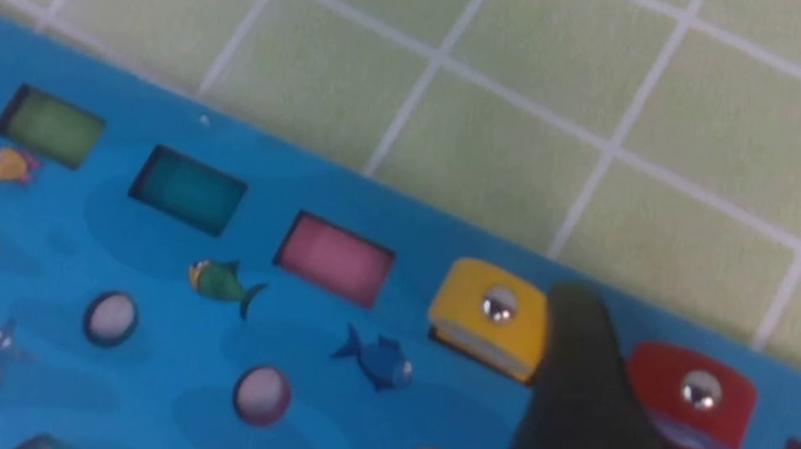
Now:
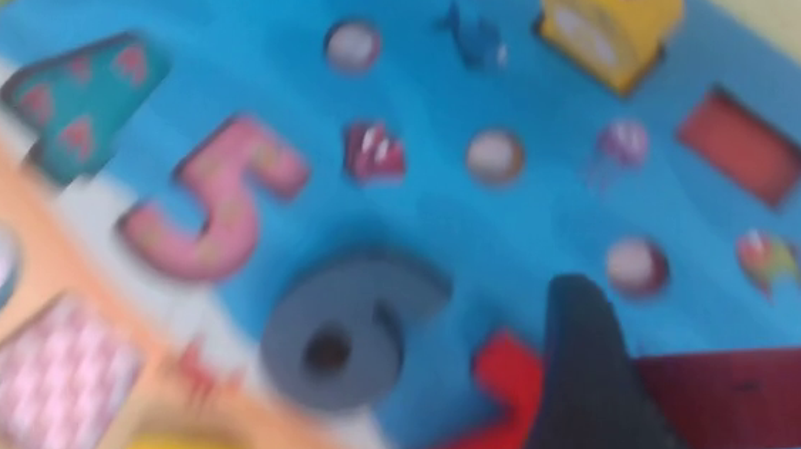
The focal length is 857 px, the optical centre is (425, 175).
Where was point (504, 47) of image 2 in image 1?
[408, 362]
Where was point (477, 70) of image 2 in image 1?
[388, 390]
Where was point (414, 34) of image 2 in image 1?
[320, 369]
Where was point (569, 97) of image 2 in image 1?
[486, 396]
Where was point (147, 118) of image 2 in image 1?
out of view
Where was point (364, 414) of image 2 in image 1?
out of view
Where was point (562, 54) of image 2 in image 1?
[468, 354]
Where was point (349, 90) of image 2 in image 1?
[267, 442]
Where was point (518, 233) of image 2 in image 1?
out of view
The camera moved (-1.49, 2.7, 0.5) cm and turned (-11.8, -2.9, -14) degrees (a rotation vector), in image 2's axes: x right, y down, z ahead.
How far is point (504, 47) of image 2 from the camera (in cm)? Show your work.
Match in image 1: (408, 362)
Lens distortion: small
Without the rotation = (408, 362) rotated by (11.8, 2.9, 14) degrees = (429, 180)
Disparity in y = 180 − 47 = 133 px
Pixels from centre = 180 − 175 = 5 px
Depth = (focal length × move down − pixels from centre × move ahead) ÷ disparity = (857 × 2.7 − 5 × 0.5) ÷ 133 = (2313.9 − 2.5) ÷ 133 = 2311.4 ÷ 133 = 17.4 cm
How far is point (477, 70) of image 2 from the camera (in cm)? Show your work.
Match in image 1: (388, 390)
Lens distortion: small
Without the rotation = (388, 390) rotated by (11.8, 2.9, 14) degrees = (403, 201)
Disparity in y = 201 − 70 = 131 px
Pixels from centre = 201 − 175 = 26 px
Depth = (focal length × move down − pixels from centre × move ahead) ÷ disparity = (857 × 2.7 − 26 × 0.5) ÷ 131 = (2313.9 − 13) ÷ 131 = 2300.9 ÷ 131 = 17.6 cm
